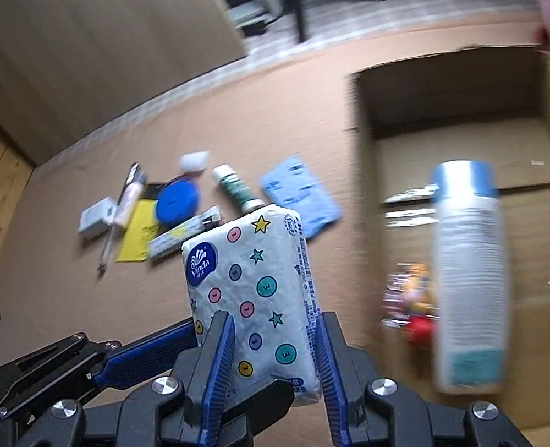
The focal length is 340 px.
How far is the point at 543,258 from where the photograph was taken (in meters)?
0.171

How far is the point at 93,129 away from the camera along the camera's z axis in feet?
1.818

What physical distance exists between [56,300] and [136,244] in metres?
0.162

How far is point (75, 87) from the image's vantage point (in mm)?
482

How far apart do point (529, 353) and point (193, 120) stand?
41.8 cm

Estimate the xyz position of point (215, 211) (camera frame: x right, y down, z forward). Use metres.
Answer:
(-0.053, -0.011, 0.302)

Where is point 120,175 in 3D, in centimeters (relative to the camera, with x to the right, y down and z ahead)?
(-21.2, -6.7, 42.7)

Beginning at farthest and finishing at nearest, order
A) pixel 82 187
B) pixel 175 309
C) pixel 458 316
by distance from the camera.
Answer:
1. pixel 82 187
2. pixel 175 309
3. pixel 458 316

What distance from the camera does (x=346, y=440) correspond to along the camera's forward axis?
0.063m

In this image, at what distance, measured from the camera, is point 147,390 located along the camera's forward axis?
0.073 meters

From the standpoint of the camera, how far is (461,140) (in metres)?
0.234

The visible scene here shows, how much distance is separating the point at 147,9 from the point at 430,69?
38.2 centimetres

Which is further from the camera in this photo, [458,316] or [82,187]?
[82,187]

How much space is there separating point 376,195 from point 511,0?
0.377 m

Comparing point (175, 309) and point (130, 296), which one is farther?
point (130, 296)

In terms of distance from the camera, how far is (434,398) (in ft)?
0.543

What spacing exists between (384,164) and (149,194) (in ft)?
0.852

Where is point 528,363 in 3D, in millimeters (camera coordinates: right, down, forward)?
(153, 82, 148)

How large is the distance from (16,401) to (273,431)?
167mm

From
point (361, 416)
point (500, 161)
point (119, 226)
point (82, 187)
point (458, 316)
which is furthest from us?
point (82, 187)

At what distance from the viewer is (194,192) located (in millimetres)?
322

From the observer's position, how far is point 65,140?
22.67 inches

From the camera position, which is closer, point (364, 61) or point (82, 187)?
point (364, 61)
